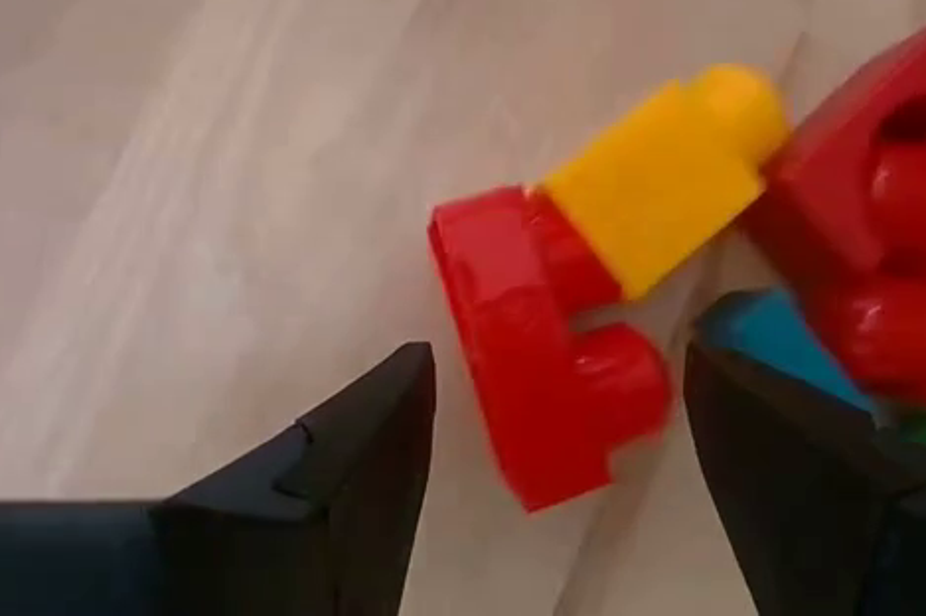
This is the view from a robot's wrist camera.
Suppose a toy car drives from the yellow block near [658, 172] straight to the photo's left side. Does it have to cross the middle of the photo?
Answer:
yes
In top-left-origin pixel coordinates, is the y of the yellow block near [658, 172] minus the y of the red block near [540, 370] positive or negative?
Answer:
negative
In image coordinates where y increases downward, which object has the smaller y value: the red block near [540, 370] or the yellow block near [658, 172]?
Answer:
the yellow block
